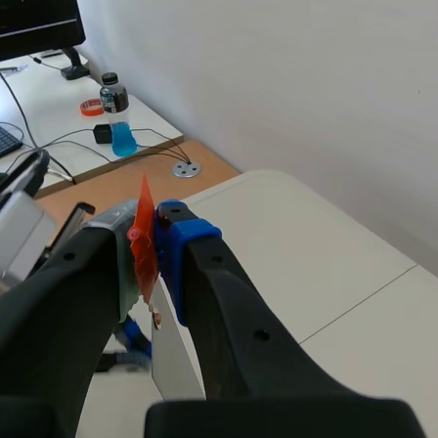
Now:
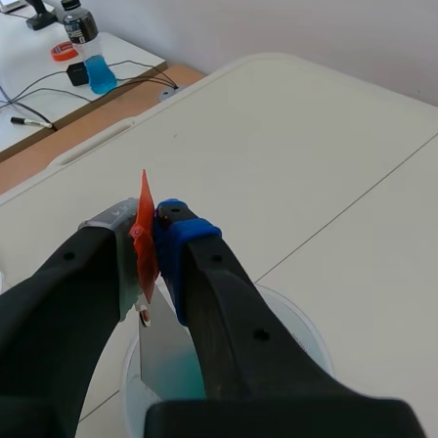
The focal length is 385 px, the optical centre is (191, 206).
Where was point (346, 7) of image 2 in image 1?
[344, 139]
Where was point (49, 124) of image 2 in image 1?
[70, 177]
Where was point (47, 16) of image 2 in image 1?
[81, 69]
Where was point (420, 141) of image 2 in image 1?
[384, 280]
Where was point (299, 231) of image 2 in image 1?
hidden
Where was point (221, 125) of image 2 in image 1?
[227, 233]
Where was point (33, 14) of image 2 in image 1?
[68, 64]
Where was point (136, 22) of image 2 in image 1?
[162, 95]
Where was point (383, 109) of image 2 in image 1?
[360, 245]
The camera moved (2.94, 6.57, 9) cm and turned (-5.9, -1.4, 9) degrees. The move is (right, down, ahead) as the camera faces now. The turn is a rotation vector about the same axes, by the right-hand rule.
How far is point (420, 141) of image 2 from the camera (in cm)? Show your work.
In image 1: (384, 280)
Lens distortion: small
Corrected for the turn = (384, 280) rotated by (5.9, 1.4, -9) degrees = (400, 209)
Parallax in y = 209 - 141 = 68 px
Pixels from centre = 209 - 206 = 3 px
Depth = (focal length × move down - pixels from centre × move ahead) / parallax = (385 × 6.57 - 3 × 9) / 68 = (2529.45 - 27) / 68 = 2502.45 / 68 = 36.8 cm
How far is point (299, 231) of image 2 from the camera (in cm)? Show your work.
In image 1: hidden, so can't triangulate
Depth ≈ 32.3 cm
